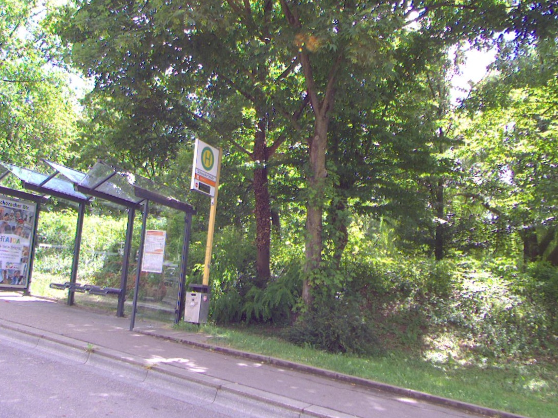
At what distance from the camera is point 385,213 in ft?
38.7

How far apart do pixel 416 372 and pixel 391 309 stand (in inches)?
174

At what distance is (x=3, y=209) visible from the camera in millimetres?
11005

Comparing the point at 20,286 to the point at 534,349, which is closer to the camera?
the point at 534,349

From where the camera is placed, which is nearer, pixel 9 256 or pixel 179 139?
pixel 9 256

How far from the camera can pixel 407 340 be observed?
1105cm

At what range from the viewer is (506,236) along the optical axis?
2217 centimetres

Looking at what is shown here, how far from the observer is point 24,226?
37.7 ft

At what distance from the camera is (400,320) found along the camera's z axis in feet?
39.3

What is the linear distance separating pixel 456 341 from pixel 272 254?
276 inches

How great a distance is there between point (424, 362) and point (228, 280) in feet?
17.2

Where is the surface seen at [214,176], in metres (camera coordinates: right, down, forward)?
(-1.27, -0.60, 9.89)

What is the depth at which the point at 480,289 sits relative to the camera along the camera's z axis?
12.7 meters

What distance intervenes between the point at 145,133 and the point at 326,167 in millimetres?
5546

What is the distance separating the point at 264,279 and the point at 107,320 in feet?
16.7

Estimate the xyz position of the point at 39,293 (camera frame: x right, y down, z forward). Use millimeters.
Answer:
(-6711, 2266, 13521)

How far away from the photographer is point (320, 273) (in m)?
9.74

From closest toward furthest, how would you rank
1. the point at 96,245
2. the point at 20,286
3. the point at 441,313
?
the point at 20,286 < the point at 441,313 < the point at 96,245

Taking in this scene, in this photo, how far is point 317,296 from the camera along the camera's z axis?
32.0 feet

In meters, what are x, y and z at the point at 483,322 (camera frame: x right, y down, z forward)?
(4.61, 2.51, 11.89)

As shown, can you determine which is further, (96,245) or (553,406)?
(96,245)

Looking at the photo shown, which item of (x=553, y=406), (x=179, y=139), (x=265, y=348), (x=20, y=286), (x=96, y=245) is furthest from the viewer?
(x=96, y=245)

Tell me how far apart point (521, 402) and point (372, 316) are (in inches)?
222
